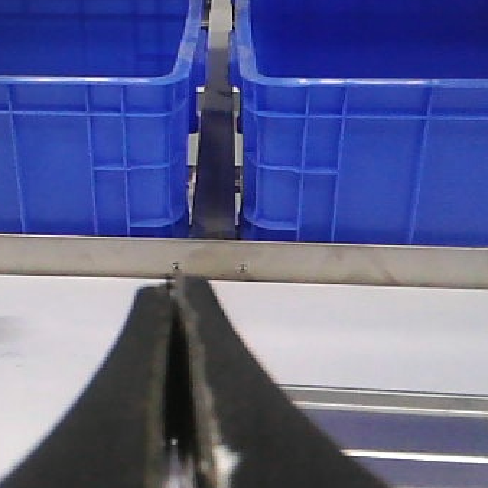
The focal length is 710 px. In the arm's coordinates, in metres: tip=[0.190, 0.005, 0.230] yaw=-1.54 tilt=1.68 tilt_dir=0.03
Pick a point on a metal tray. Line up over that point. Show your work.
Metal tray: pixel (443, 446)
Where the gripper would land: below the image
Gap right in the image ≈ 0.146 m
Gap up in the image ≈ 0.250 m
Image right, in the arm's axes = (cos(yaw), sin(yaw)) = (cos(-1.54), sin(-1.54)) = (0.031, -1.000)
Image up, in the arm's axes = (-sin(yaw), cos(yaw)) = (1.000, 0.031)
Move = gap right × image right + gap up × image up = 0.146 × (0.031, -1.000) + 0.250 × (1.000, 0.031) = (0.255, -0.138) m
Target = tip + move = (0.190, 0.005) + (0.255, -0.138) = (0.445, -0.133) m
Length of the move = √(0.255² + (-0.138)²) = 0.290 m
Already lined up (within 0.02 m)? 0.290 ≥ 0.02, so no
